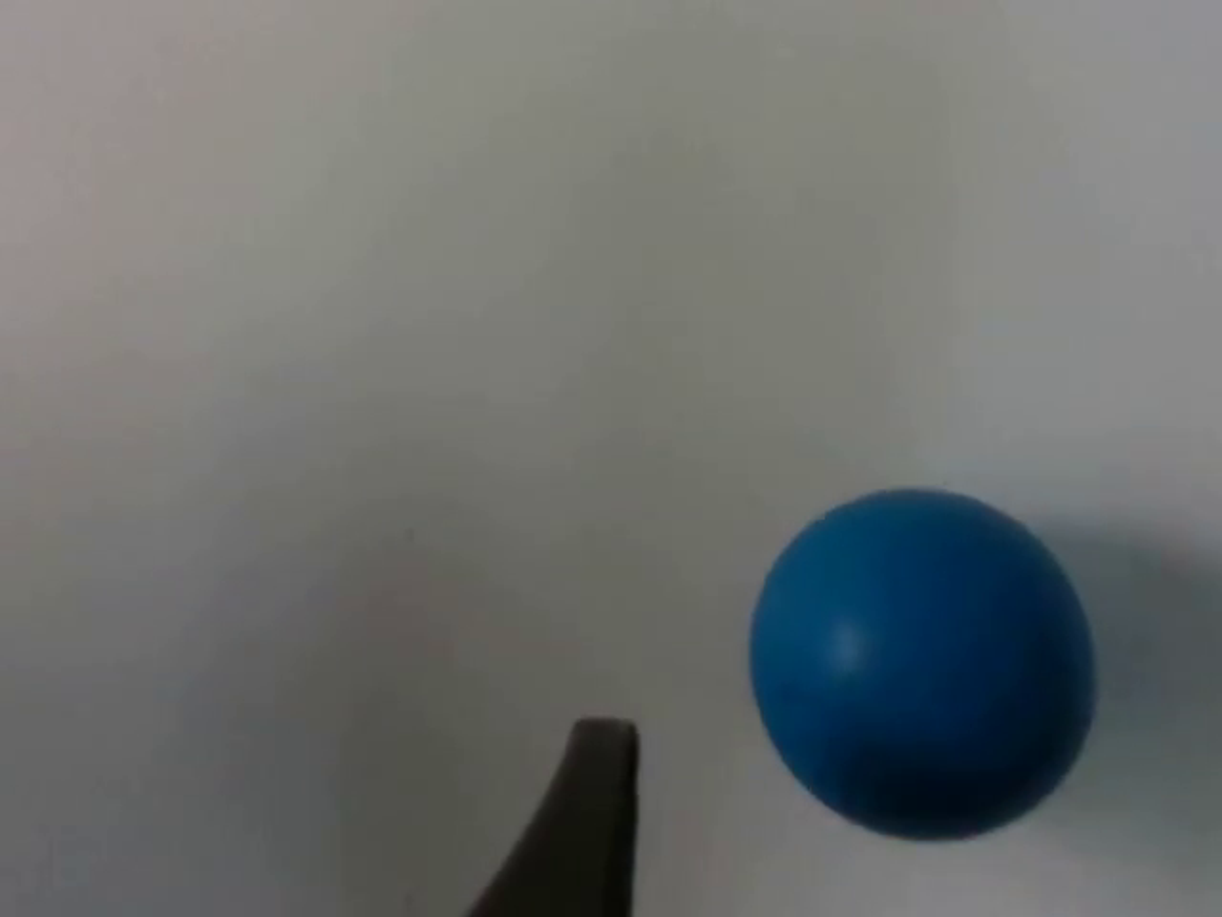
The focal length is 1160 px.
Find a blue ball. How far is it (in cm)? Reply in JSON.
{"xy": [923, 663], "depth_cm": 13.8}
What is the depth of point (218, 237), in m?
0.18
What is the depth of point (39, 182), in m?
0.18
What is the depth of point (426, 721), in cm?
18.0
